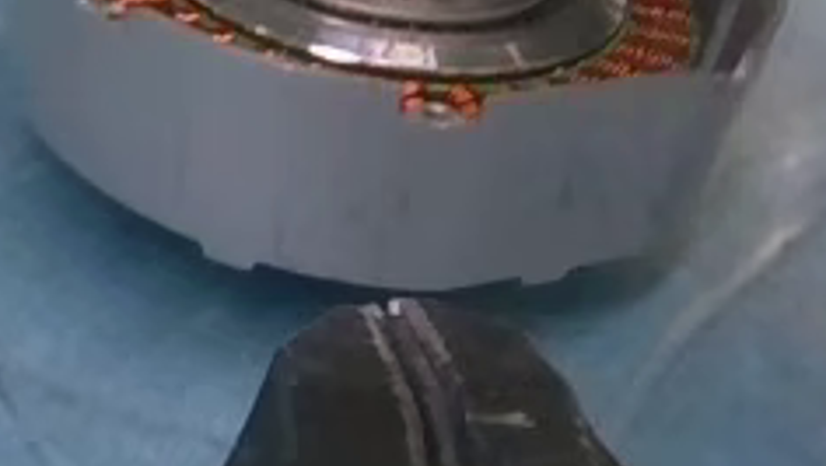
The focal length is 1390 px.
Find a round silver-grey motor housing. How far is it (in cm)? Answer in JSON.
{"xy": [292, 152], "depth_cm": 13.8}
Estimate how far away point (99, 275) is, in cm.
15.7
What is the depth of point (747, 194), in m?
0.185
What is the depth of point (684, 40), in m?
0.166
